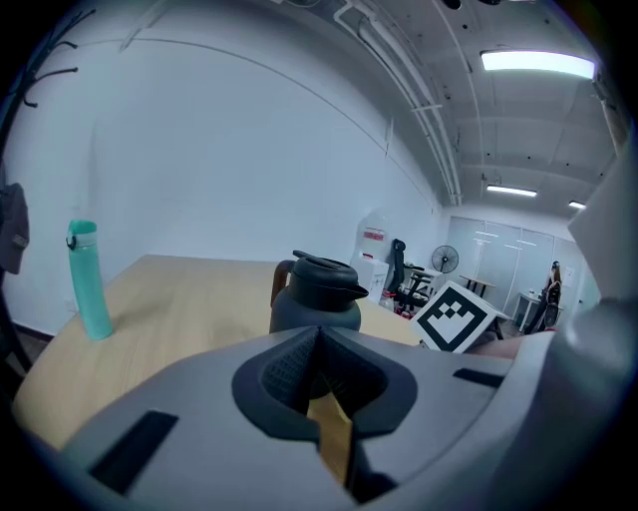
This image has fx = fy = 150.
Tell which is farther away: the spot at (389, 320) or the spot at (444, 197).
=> It would be the spot at (444, 197).
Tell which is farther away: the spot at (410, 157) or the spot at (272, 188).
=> It would be the spot at (410, 157).
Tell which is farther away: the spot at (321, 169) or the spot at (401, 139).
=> It would be the spot at (401, 139).
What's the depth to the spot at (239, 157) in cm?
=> Roughly 78.7 cm from the viewpoint.
